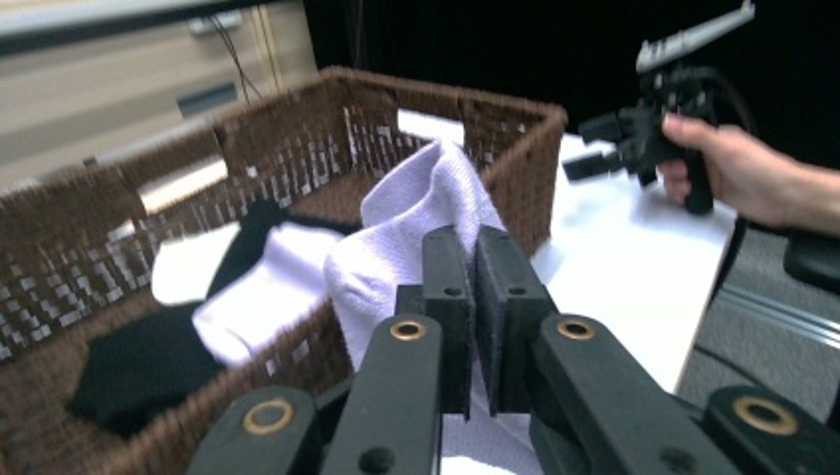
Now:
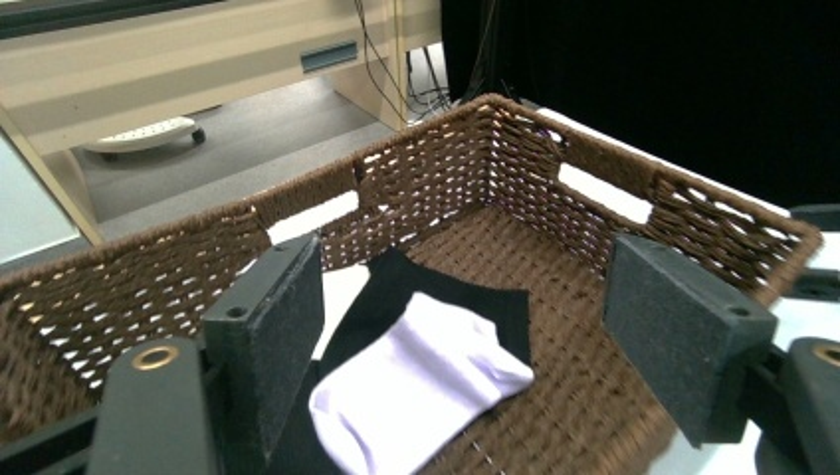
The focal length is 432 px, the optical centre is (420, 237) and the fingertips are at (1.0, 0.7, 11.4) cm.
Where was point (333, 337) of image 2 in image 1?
[215, 277]
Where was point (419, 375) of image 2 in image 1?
[292, 285]
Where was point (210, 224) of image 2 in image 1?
[77, 187]
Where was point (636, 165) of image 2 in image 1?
[445, 93]
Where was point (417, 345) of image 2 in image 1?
[288, 260]
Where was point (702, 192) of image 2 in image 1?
[491, 102]
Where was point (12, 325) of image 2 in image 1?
out of view
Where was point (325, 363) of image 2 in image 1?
[208, 296]
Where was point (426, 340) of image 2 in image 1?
[295, 255]
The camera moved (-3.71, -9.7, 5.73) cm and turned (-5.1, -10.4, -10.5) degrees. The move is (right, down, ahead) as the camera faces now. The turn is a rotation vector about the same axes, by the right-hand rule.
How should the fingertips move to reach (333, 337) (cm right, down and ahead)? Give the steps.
Same point in image 1: (215, 277)
Lens distortion: small
Corrected for the turn = (215, 277) rotated by (5.1, 10.4, 10.5) degrees = (304, 209)
Disparity in y = 209 - 337 = -128 px
Pixels from centre = 209 - 237 = -28 px
Depth = (focal length * move down - pixels from centre * move ahead) / disparity = (432 * (-9.7) - (-28) * 5.73) / (-128) = (-4190.4 - (-160.44)) / (-128) = -4029.96 / (-128) = 31.5 cm
Right of the camera = (x - centre x) * depth / focal length = (333 - 420) * 31.5 / 432 = -6.3 cm
Down from the camera = (y - centre y) * depth / focal length = (337 - 237) * 31.5 / 432 = 7.3 cm
Offset = (right, down, depth) - fingertips = (-6.3, 7.3, 31.5) - (1.0, 0.7, 11.4) = (-7.3, 6.6, 20.1) cm
Between the fingers? no
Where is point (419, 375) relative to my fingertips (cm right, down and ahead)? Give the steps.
Same point in image 1: (292, 285)
Lens distortion: small
Corrected for the turn = (292, 285) rotated by (5.1, 10.4, 10.5) degrees = (371, 229)
Disparity in y = 229 - 375 = -146 px
Pixels from centre = 229 - 237 = -8 px
Depth = (focal length * move down - pixels from centre * move ahead) / disparity = (432 * (-9.7) - (-8) * 5.73) / (-146) = (-4190.4 - (-45.84)) / (-146) = -4144.56 / (-146) = 28.4 cm
Right of the camera = (x - centre x) * depth / focal length = (419 - 420) * 28.4 / 432 = -0.1 cm
Down from the camera = (y - centre y) * depth / focal length = (375 - 237) * 28.4 / 432 = 9.1 cm
Offset = (right, down, depth) - fingertips = (-0.1, 9.1, 28.4) - (1.0, 0.7, 11.4) = (-1.1, 8.4, 17.0) cm
Between the fingers? no
